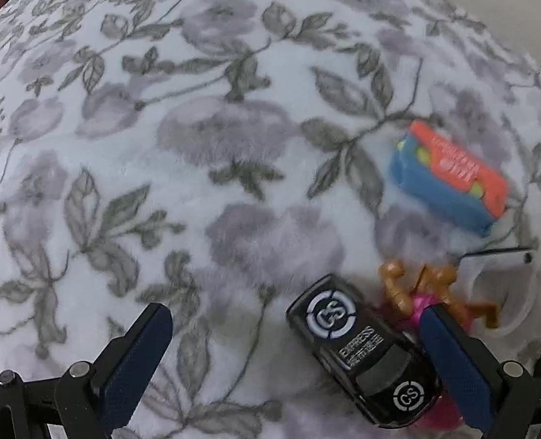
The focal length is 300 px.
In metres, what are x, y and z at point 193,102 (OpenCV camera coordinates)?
(-0.047, -0.071, 0.167)

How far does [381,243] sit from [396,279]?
24mm

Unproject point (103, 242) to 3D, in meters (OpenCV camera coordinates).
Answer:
(-0.089, 0.012, 0.140)

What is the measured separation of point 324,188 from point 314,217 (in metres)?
0.017

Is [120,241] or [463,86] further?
[463,86]

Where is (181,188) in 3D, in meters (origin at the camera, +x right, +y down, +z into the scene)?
(-0.046, -0.016, 0.150)

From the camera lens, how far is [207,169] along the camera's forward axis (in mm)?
153

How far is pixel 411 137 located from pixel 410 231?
50 millimetres

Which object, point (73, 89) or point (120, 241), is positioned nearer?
point (120, 241)

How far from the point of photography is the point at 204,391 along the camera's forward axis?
0.395 ft

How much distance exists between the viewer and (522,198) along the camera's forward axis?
0.151 m

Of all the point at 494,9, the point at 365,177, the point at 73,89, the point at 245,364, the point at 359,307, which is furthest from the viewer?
the point at 494,9

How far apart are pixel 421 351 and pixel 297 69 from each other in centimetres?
17.3

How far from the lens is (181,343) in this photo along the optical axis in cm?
12.7

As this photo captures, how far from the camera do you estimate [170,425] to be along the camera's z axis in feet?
0.373

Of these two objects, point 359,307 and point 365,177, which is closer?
point 359,307

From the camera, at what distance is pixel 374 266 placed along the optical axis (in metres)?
0.139

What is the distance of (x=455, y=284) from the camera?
0.126 metres

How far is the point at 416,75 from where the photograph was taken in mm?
178

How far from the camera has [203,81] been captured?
172mm

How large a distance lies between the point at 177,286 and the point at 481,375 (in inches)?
5.03

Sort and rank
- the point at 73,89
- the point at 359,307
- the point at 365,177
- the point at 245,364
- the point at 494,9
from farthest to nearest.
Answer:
the point at 494,9
the point at 73,89
the point at 365,177
the point at 245,364
the point at 359,307

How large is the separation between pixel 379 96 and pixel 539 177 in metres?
0.142
